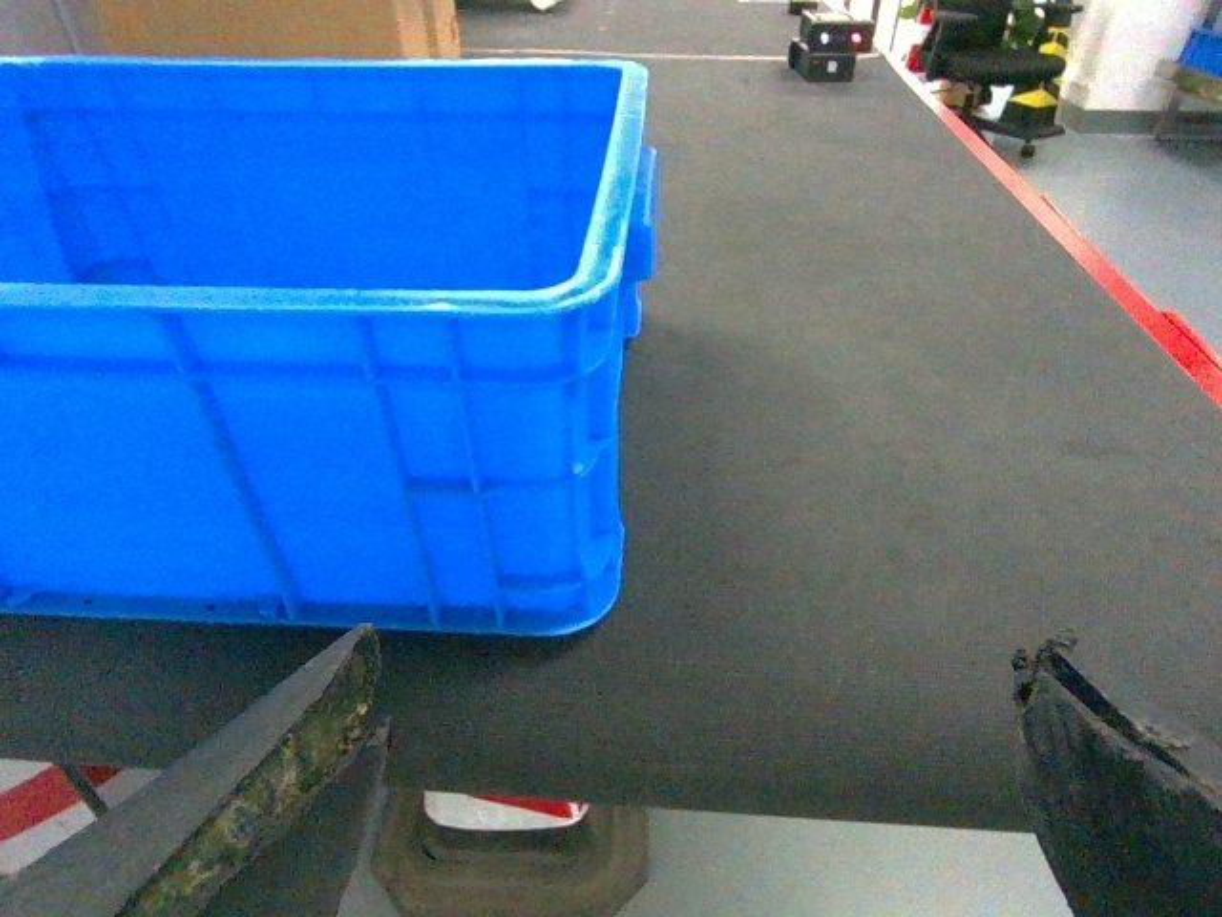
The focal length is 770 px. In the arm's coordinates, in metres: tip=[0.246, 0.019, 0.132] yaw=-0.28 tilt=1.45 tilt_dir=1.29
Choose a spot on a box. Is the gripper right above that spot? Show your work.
Box: at (316, 325)
Spot straight below the gripper: below the image
Gap right in the image ≈ -0.107 m
Gap up in the image ≈ 0.149 m
Image right, in the arm's axes = (cos(yaw), sin(yaw)) = (cos(-0.28), sin(-0.28)) = (0.961, -0.276)
Image up, in the arm's axes = (-sin(yaw), cos(yaw)) = (0.276, 0.961)
Move = gap right * image right + gap up * image up = -0.107 * (0.961, -0.276) + 0.149 * (0.276, 0.961) = (-0.062, 0.173) m
New position = tip + move = (0.246, 0.019) + (-0.062, 0.173) = (0.184, 0.192) m
Distance to move = sqrt((-0.062)^2 + 0.173^2) = 0.184 m
Lined up (within 0.02 m)? 0.184 >= 0.02, so no
